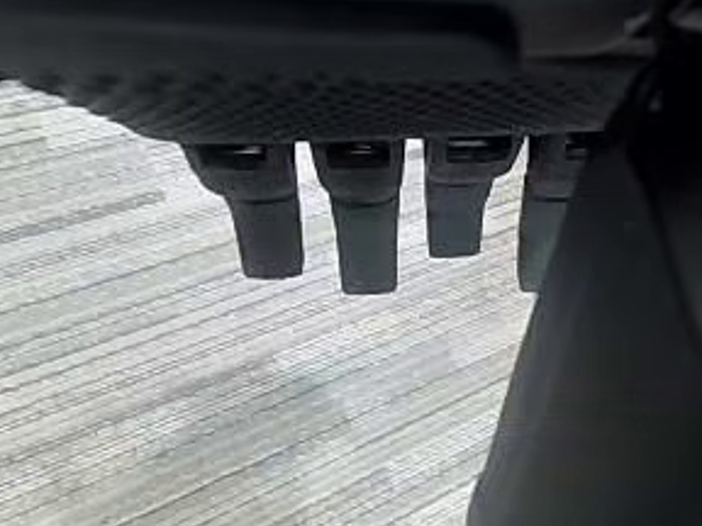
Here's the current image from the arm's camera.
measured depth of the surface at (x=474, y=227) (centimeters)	15.4
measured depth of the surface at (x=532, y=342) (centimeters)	7.5
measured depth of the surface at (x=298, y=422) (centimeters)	55.0
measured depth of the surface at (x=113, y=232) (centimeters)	56.1
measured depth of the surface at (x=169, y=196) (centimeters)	57.9
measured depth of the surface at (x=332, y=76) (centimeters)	7.3
